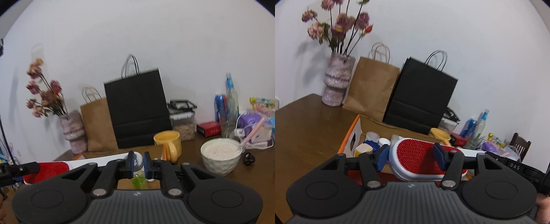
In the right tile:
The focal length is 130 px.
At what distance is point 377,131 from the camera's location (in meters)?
0.430

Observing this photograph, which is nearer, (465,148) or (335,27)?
(335,27)

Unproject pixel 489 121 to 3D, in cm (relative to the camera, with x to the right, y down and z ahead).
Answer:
(57.4, 4.5, 82.1)

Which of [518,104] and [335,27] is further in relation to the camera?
[518,104]

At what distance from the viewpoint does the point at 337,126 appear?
1.324 feet

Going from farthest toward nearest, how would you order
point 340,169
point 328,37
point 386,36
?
point 386,36, point 328,37, point 340,169

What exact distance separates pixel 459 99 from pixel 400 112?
37.4 centimetres

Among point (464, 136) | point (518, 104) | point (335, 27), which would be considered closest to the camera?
point (335, 27)

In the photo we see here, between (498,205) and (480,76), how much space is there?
0.817m

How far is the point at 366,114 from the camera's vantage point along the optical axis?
0.574 m

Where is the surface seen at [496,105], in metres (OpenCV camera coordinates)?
(0.621, -0.069, 0.788)

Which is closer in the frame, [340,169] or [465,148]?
[340,169]

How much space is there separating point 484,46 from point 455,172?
850 millimetres

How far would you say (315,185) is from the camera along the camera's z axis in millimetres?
46

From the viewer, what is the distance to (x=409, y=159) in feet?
0.413

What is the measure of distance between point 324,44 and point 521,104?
1524 mm

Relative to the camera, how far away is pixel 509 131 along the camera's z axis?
90.2 cm

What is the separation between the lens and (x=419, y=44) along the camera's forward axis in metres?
0.592

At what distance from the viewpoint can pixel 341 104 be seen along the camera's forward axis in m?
0.583

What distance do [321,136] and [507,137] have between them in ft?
4.279

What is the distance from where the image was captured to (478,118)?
79.6 centimetres

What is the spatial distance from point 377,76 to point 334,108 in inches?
9.91

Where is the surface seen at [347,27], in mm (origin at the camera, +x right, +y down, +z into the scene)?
(-239, -323, 352)
